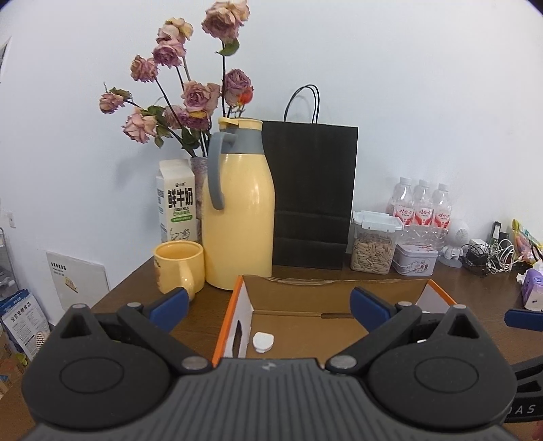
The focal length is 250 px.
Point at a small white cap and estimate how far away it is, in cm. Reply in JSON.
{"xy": [263, 340], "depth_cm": 32.2}
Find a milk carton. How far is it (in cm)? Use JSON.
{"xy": [176, 207], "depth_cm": 52.2}
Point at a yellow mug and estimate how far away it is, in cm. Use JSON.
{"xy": [180, 268], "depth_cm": 39.8}
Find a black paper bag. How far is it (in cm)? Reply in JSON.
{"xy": [312, 193], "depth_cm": 55.1}
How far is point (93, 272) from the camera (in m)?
0.828
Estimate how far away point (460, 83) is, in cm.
50.8
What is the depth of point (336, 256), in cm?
57.5
